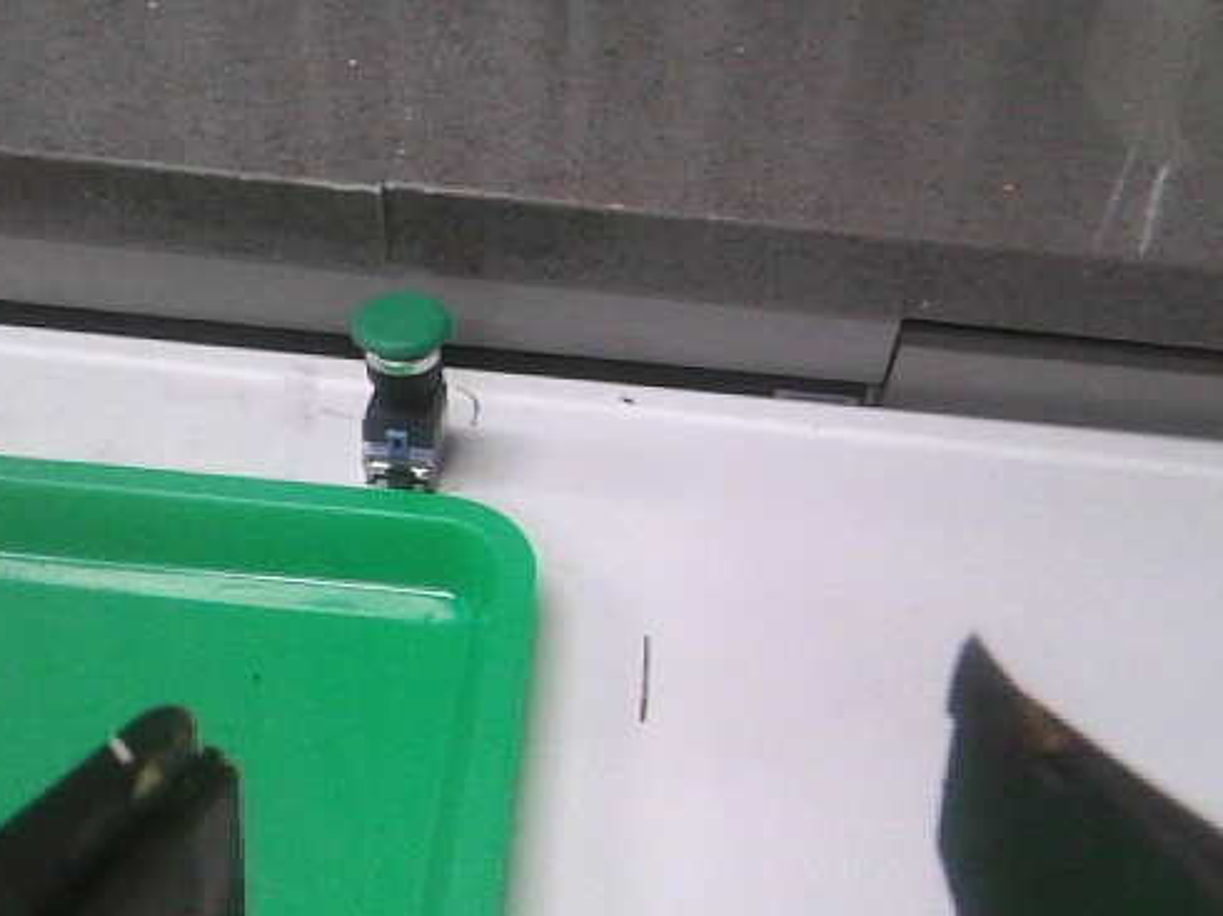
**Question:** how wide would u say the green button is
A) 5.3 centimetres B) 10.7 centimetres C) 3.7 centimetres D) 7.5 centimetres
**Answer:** C

